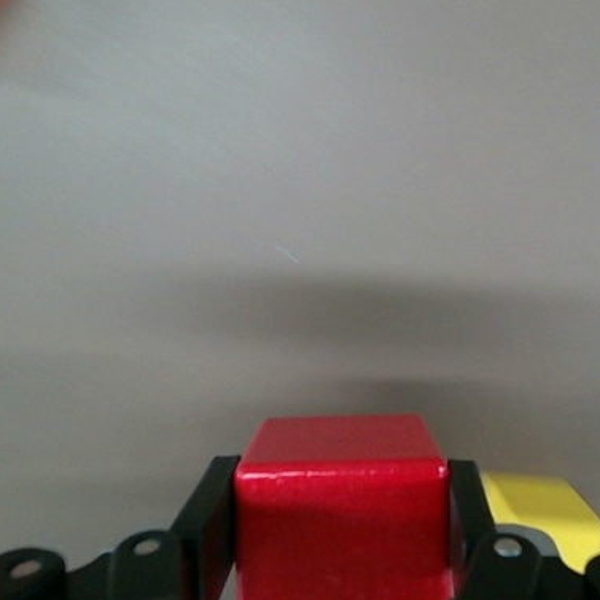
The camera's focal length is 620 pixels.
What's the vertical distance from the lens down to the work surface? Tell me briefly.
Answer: The camera is at 309 millimetres.
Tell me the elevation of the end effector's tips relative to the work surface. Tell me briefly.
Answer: The drop is 154 millimetres.
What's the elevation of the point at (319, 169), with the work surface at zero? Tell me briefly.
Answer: Its height is 0 millimetres.
